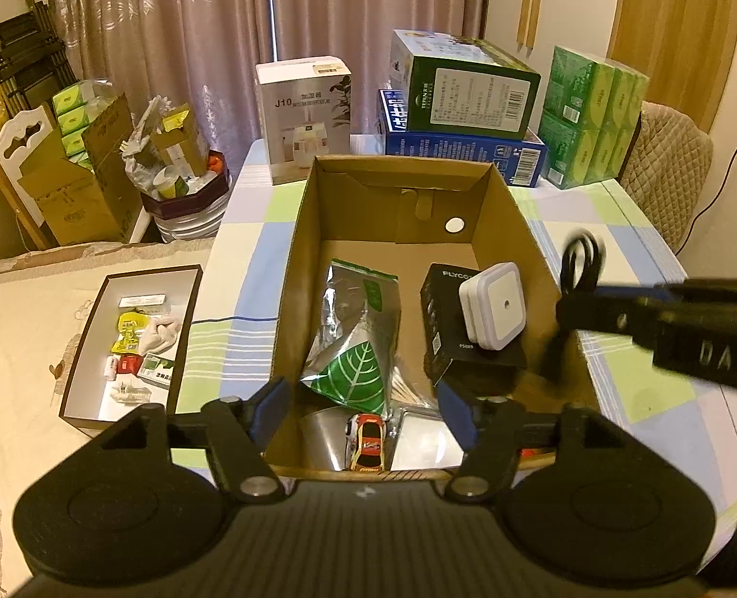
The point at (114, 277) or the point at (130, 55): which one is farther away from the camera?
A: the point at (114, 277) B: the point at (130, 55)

B

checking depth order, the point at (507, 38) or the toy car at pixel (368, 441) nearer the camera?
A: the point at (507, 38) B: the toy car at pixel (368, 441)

B

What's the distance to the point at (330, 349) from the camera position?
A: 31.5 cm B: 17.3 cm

A

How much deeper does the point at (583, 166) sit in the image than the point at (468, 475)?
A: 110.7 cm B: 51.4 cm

B

